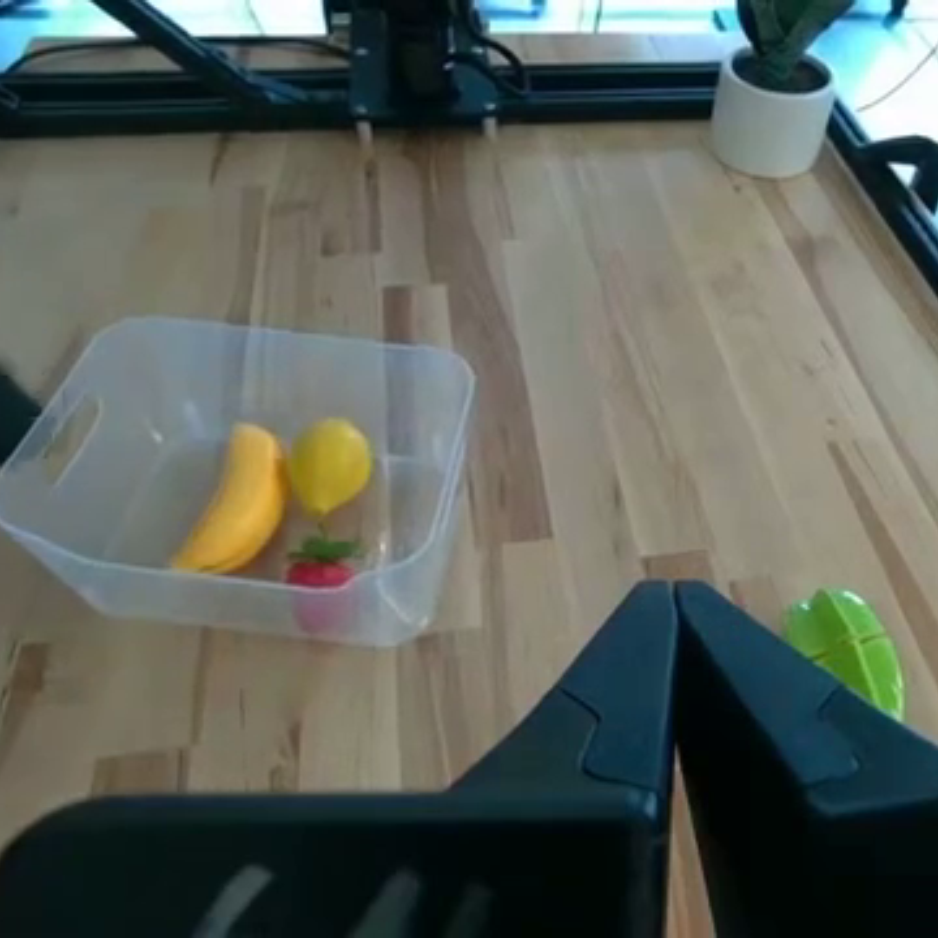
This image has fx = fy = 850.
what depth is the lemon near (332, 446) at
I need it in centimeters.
~44.6 centimeters

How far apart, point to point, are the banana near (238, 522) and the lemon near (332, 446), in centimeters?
~6.0 centimeters

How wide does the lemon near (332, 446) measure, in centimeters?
~4.6 centimeters

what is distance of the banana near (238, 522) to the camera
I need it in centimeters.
~42.2 centimeters

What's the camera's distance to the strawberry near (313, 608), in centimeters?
~38.6 centimeters

